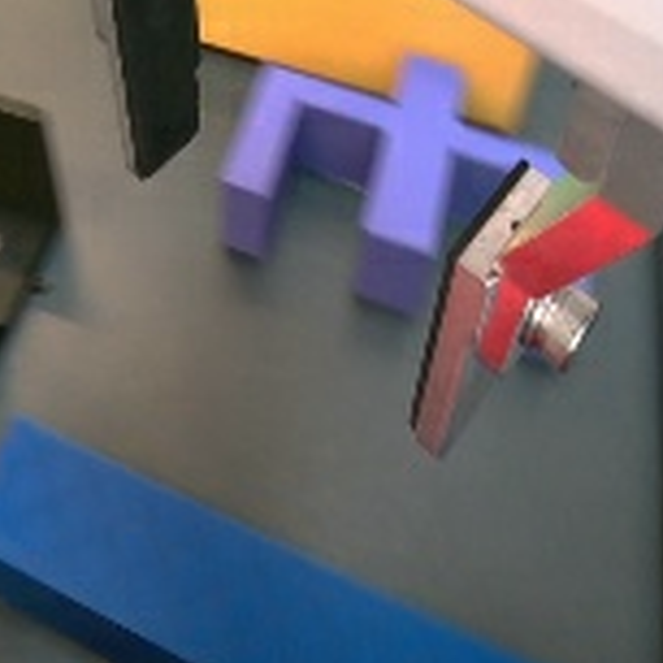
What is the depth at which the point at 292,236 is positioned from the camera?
32.8 cm

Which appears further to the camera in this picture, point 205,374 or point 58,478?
point 205,374

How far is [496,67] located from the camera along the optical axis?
14.02 inches

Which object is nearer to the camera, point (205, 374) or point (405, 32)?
point (205, 374)

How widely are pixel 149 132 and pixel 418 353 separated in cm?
16.3

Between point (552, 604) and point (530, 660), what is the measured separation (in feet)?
0.066

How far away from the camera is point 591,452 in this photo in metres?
0.292

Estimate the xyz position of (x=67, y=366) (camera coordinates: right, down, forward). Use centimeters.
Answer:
(-11.2, 1.1, 27.5)

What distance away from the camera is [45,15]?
385 millimetres

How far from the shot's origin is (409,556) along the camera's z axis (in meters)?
0.257

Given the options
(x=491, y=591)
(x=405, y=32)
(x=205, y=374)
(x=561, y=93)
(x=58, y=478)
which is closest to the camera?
(x=58, y=478)

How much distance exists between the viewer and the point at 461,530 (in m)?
0.266

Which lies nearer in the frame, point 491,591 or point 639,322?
point 491,591

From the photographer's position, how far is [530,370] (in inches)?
12.14

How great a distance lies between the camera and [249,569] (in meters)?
0.207

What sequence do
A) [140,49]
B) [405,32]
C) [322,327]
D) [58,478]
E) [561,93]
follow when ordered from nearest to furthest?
[140,49] < [58,478] < [322,327] < [405,32] < [561,93]

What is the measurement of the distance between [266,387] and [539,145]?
19.2cm

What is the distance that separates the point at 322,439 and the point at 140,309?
0.092 m

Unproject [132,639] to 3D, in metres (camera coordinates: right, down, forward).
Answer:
(-0.061, 0.071, 0.197)

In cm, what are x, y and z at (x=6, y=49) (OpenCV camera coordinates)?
(-18.1, -11.8, 36.6)

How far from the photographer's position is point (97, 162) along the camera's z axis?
334 millimetres

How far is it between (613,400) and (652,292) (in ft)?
0.189

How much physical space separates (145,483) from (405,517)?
104 mm
